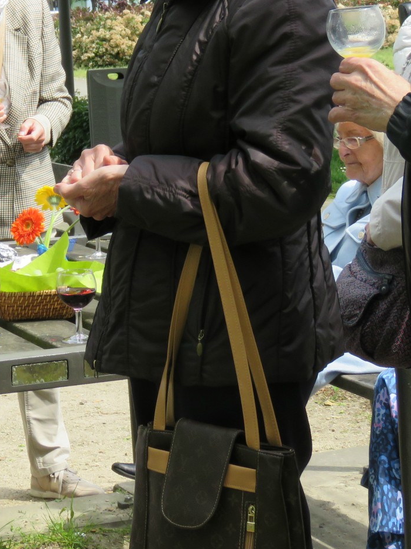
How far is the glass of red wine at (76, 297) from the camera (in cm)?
326.6
